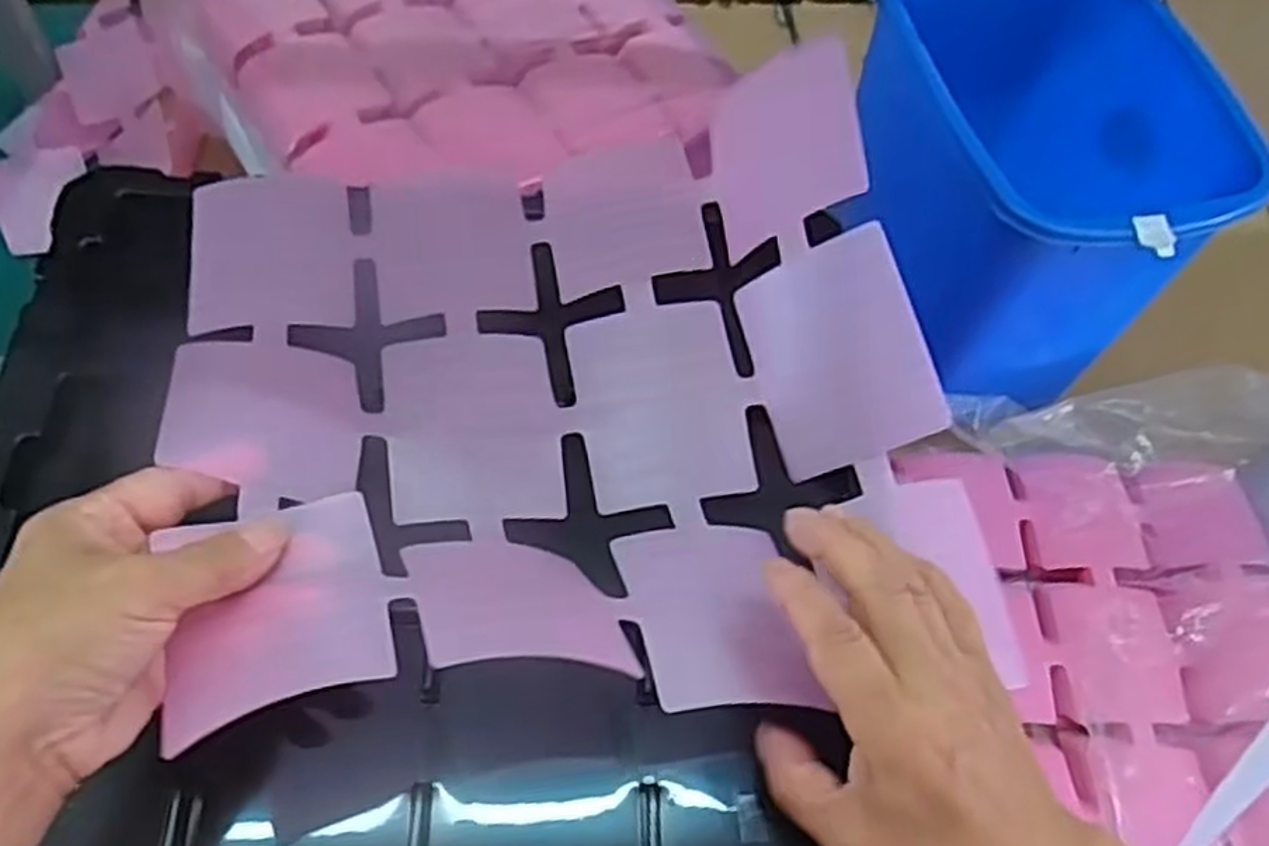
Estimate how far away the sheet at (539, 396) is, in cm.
38.5
